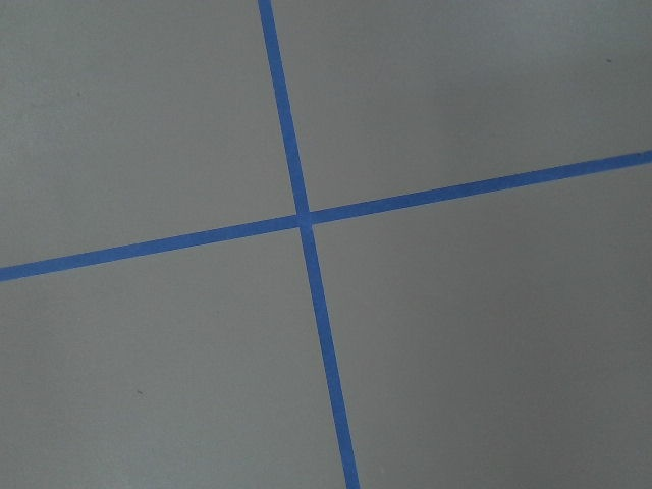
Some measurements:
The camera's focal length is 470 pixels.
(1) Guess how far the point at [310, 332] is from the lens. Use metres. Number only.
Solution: 0.359
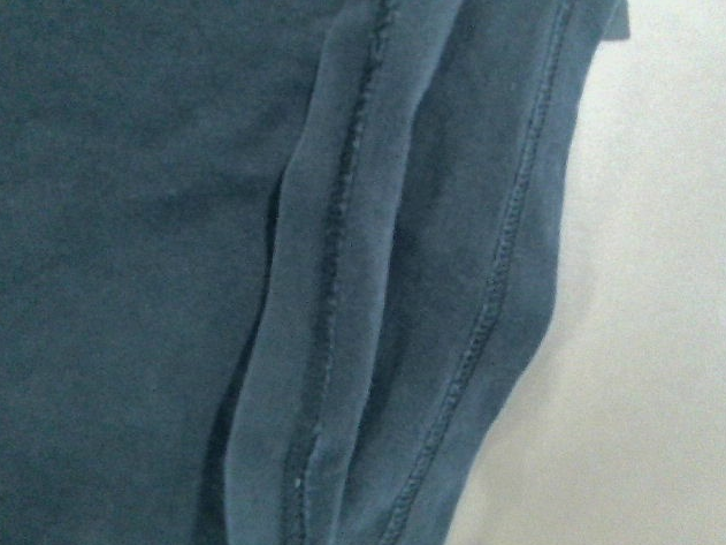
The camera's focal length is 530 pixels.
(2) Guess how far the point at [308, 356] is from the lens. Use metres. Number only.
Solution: 0.142
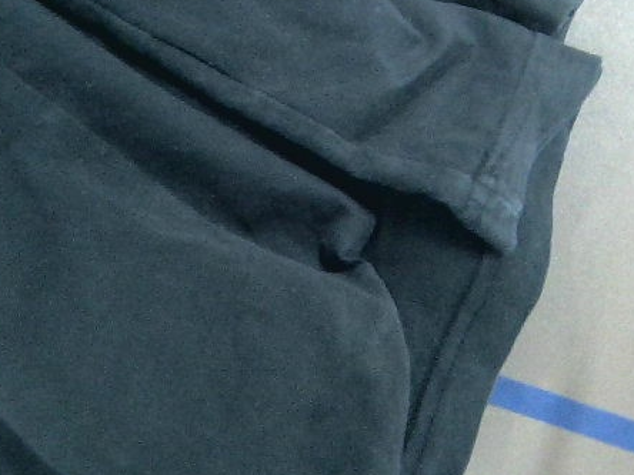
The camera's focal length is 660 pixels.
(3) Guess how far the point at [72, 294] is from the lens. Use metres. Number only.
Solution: 0.185
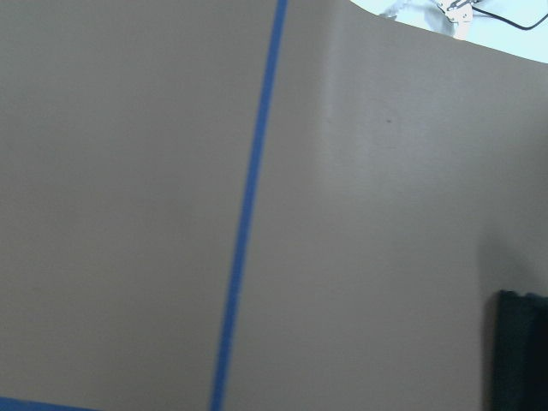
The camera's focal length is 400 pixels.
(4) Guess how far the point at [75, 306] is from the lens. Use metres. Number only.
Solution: 0.291
